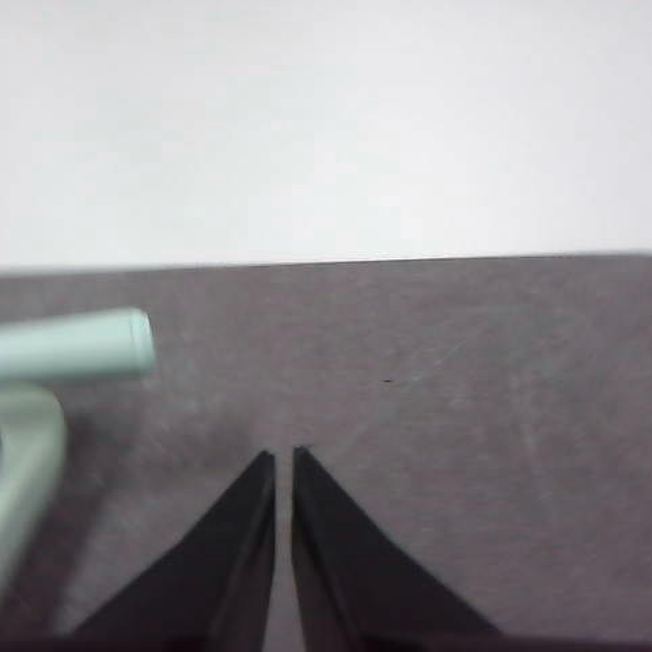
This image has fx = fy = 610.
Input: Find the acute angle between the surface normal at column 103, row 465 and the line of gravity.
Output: 0 deg
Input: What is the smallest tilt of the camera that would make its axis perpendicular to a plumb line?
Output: 24 deg
